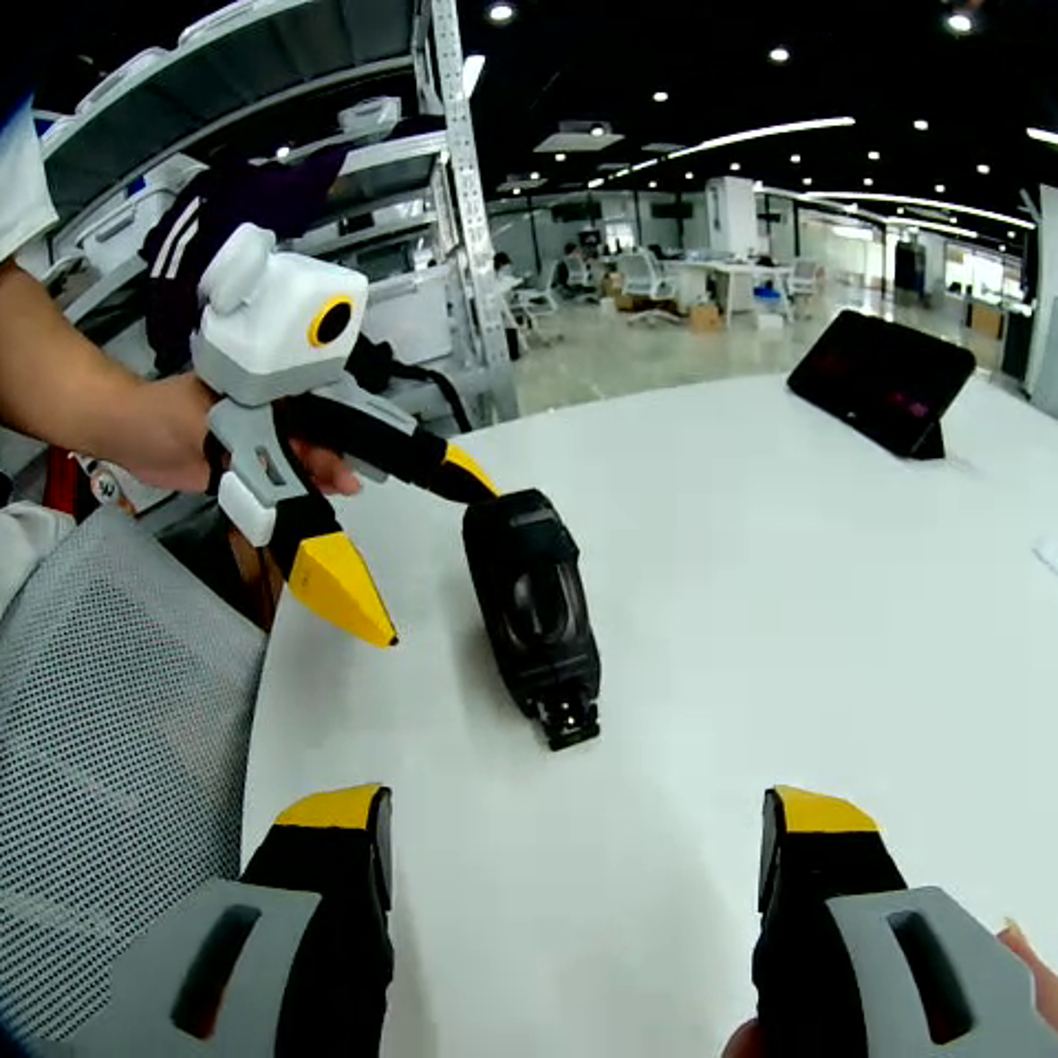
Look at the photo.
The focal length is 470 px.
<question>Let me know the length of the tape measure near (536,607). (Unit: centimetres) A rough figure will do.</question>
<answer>about 12 cm</answer>
